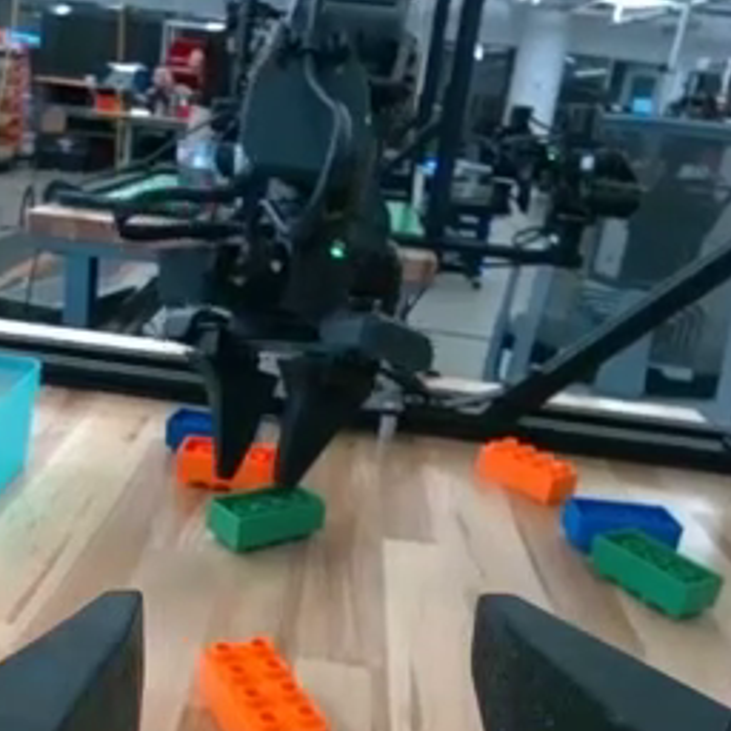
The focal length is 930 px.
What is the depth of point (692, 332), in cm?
185.7
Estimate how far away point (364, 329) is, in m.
0.489
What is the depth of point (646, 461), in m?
0.735
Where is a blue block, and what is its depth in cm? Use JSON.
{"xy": [592, 515], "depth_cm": 57.4}
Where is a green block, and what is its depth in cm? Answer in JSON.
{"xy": [649, 569], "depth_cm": 51.4}
